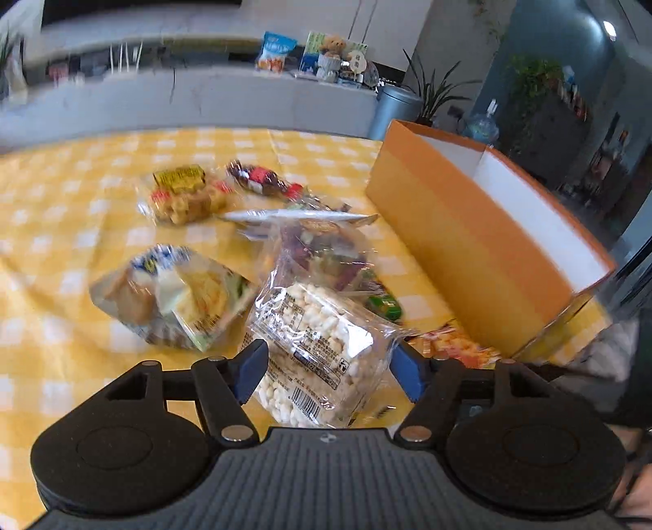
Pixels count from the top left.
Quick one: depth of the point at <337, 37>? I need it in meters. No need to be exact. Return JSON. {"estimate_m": 1.42}
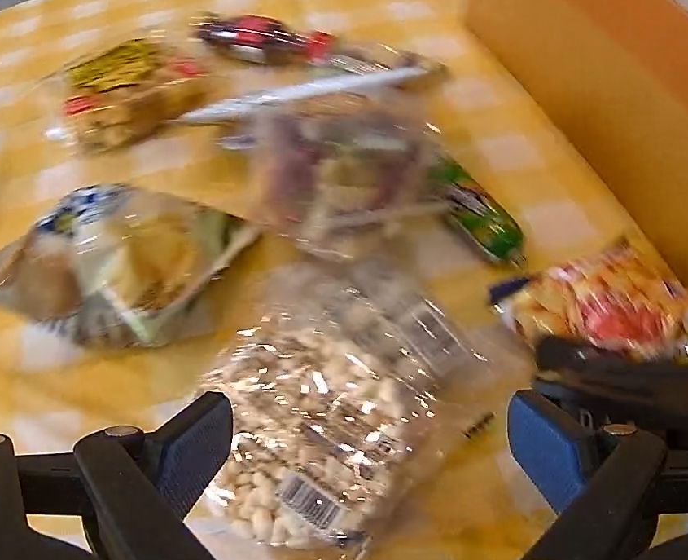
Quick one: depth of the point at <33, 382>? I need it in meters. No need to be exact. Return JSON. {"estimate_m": 0.25}
